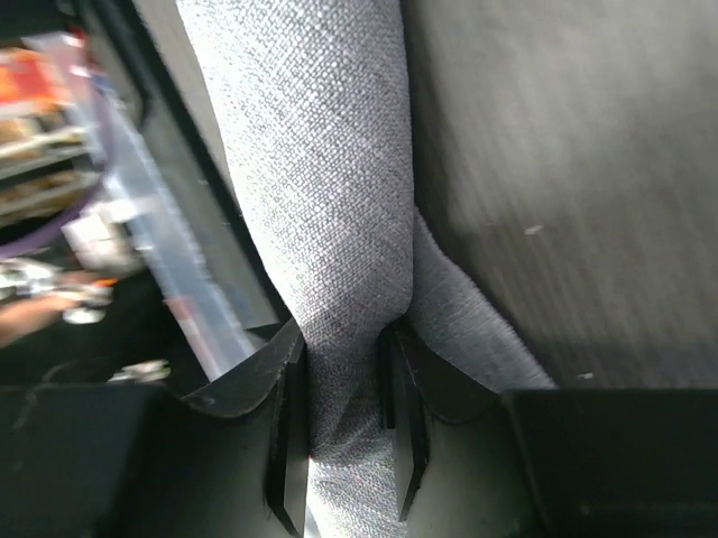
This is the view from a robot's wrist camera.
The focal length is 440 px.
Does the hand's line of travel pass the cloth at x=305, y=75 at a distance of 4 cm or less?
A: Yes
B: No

B

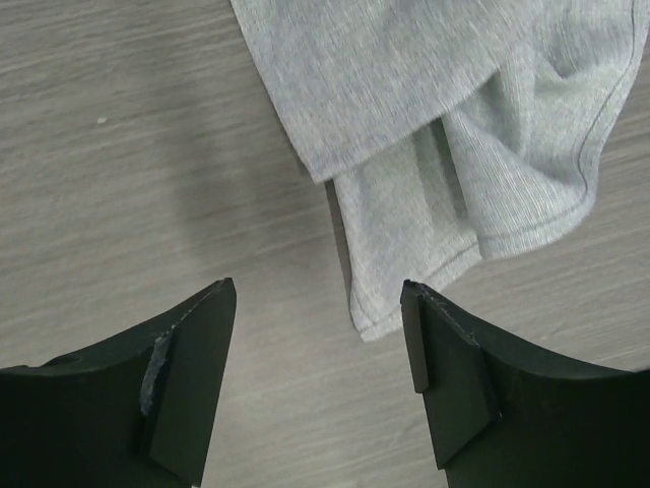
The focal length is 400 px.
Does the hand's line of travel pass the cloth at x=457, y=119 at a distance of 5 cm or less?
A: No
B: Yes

A

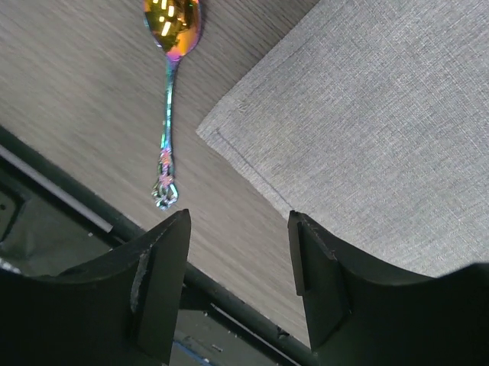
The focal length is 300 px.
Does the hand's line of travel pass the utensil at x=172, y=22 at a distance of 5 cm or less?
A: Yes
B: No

B

